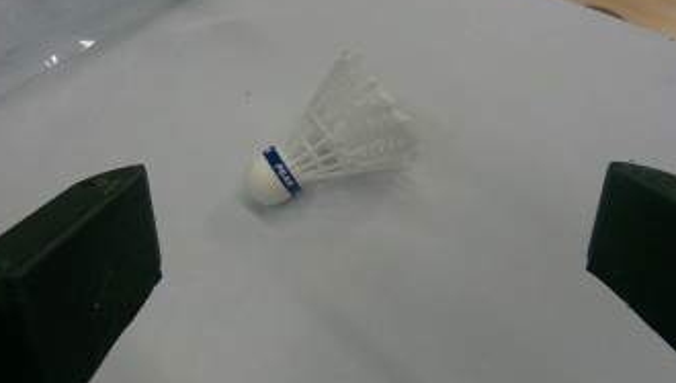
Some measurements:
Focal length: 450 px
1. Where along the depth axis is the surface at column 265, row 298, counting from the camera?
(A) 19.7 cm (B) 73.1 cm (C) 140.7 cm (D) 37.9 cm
A
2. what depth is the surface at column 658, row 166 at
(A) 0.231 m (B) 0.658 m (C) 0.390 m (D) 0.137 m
A
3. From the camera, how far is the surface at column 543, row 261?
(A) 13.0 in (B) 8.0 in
B
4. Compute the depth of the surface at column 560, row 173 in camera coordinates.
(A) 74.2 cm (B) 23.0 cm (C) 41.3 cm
B
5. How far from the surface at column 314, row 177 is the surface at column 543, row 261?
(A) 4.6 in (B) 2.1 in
A
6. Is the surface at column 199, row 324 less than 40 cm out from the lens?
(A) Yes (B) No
A
